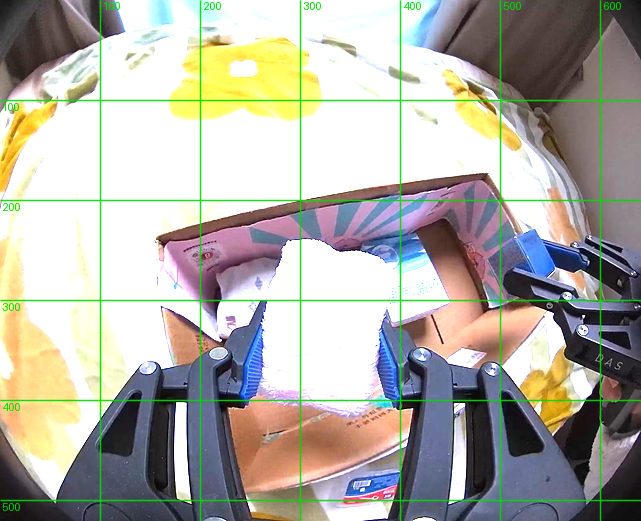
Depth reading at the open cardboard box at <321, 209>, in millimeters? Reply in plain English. I'd say 170 mm.
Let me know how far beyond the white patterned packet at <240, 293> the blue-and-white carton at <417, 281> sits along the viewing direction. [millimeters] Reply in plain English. Approximately 39 mm.
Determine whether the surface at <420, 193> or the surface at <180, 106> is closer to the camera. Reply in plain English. The surface at <420, 193> sits closer.
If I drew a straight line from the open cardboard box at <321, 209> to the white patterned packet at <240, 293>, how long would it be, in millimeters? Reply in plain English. Roughly 88 mm in a straight line.
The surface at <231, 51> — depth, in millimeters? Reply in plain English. Depth: 319 mm.
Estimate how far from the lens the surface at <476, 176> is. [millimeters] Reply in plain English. 215 mm, roughly.
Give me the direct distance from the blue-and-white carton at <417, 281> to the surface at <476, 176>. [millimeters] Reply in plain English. Around 128 mm, point to point.
